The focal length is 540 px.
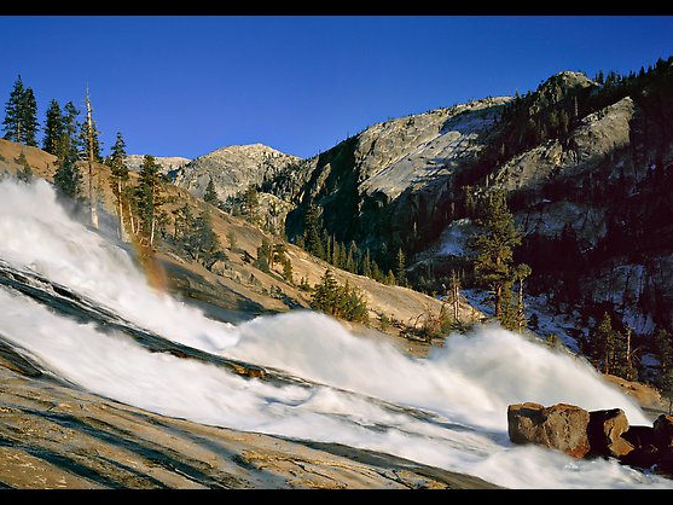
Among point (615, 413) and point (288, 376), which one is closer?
point (615, 413)

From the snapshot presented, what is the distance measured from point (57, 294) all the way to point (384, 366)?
1673 cm

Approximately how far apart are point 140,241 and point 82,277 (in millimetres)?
17764

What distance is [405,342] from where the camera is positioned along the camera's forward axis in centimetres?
4267

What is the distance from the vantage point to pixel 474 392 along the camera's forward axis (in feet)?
91.1

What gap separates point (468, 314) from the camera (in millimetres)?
72646

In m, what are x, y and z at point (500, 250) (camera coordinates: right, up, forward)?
(11.54, 0.12, 38.61)

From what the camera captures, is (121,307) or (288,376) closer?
(288,376)

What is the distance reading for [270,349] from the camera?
25612mm

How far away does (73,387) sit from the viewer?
38.3ft

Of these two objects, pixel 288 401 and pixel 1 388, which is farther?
pixel 288 401

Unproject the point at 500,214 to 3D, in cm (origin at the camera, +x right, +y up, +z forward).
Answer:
(1179, 274, 3947)

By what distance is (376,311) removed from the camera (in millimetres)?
62436

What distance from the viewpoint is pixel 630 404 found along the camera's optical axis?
114 feet

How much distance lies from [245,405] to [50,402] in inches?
262

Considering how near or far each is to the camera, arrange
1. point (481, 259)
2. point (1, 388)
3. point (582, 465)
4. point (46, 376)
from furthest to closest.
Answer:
point (481, 259) > point (582, 465) > point (46, 376) > point (1, 388)

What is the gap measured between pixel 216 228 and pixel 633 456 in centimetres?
6310

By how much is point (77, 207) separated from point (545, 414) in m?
46.8

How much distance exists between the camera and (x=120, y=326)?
64.3ft

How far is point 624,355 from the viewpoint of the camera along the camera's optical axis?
78.7 meters

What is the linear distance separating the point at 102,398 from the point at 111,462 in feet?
14.8

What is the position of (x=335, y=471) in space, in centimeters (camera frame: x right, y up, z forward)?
(-3, -376, 926)

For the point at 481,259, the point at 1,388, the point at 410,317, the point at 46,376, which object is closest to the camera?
the point at 1,388
